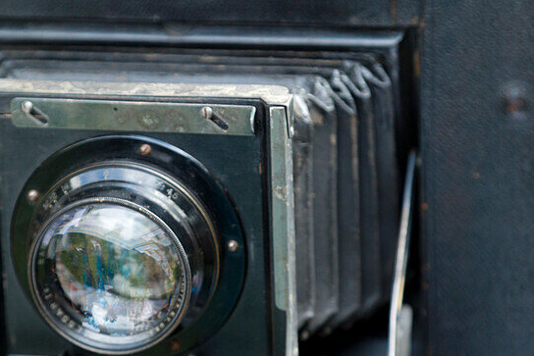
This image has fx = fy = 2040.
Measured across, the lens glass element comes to 5.0 cm.
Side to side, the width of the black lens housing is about 7.3 cm.
